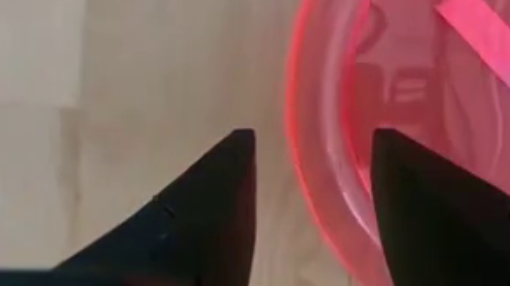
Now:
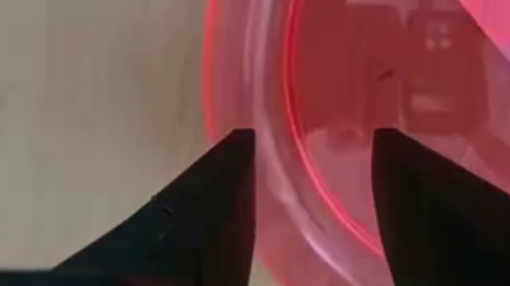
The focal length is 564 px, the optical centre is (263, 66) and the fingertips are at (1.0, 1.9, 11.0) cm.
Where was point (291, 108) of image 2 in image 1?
[348, 128]
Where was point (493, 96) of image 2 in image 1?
[502, 118]
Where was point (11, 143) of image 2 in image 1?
[132, 162]
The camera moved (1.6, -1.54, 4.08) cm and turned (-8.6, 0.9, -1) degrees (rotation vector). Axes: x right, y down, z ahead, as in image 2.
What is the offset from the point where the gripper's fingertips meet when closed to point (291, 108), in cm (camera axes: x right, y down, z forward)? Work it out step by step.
Match in image 1: (348, 128)
Lens distortion: small
With the camera's turn undone = (348, 128) rotated by (8.6, -0.9, 1) degrees = (338, 44)
Disparity in y = 44 - 108 = -64 px
Pixels from centre = 44 - 66 = -22 px
Depth = (focal length × move down - pixels from centre × move ahead) / disparity = (564 × (-1.54) - (-22) × 4.08) / (-64) = (-868.56 - (-89.76)) / (-64) = -778.8 / (-64) = 12.2 cm
Right of the camera = (x - centre x) × depth / focal length = (291 - 263) × 12.2 / 564 = 0.6 cm
Down from the camera = (y - centre y) × depth / focal length = (108 - 66) × 12.2 / 564 = 0.9 cm
From the fingertips = (right, down, depth) - fingertips = (0.6, 0.9, 12.2) - (1.0, 1.9, 11.0) = (-0.4, -1.0, 1.2) cm
Would closing now pinch that exact spot? no
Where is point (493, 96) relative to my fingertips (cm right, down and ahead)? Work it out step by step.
Match in image 1: (502, 118)
Lens distortion: small
With the camera's turn undone = (502, 118) rotated by (8.6, -0.9, 1) degrees = (491, 37)
Disparity in y = 37 - 96 = -59 px
Pixels from centre = 37 - 66 = -29 px
Depth = (focal length × move down - pixels from centre × move ahead) / disparity = (564 × (-1.54) - (-29) × 4.08) / (-59) = (-868.56 - (-118.32)) / (-59) = -750.24 / (-59) = 12.7 cm
Right of the camera = (x - centre x) × depth / focal length = (493 - 263) × 12.7 / 564 = 5.2 cm
Down from the camera = (y - centre y) × depth / focal length = (96 - 66) × 12.7 / 564 = 0.7 cm
From the fingertips = (right, down, depth) - fingertips = (5.2, 0.7, 12.7) - (1.0, 1.9, 11.0) = (4.2, -1.2, 1.7) cm
Would closing now pinch that exact spot? no
